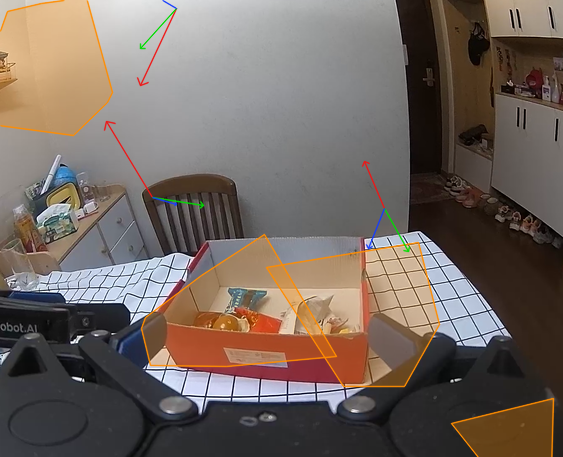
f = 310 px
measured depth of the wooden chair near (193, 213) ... 52.0 in
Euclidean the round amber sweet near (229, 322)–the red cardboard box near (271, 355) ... 3.3 in
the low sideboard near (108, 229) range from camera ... 42.2 in
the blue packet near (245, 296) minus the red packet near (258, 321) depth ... 3.9 in
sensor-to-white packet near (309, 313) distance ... 16.9 in
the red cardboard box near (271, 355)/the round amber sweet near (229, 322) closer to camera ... the red cardboard box
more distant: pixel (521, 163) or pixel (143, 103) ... pixel (521, 163)
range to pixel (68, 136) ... 44.5 in
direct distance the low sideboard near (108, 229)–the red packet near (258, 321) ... 36.6 in
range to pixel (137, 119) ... 44.9 in
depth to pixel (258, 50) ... 41.6 in
